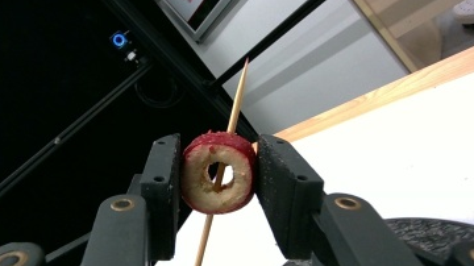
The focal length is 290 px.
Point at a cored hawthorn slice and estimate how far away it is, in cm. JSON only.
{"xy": [221, 148], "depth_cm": 10.3}
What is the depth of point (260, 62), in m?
1.586
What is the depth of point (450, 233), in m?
0.162
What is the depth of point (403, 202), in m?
0.225
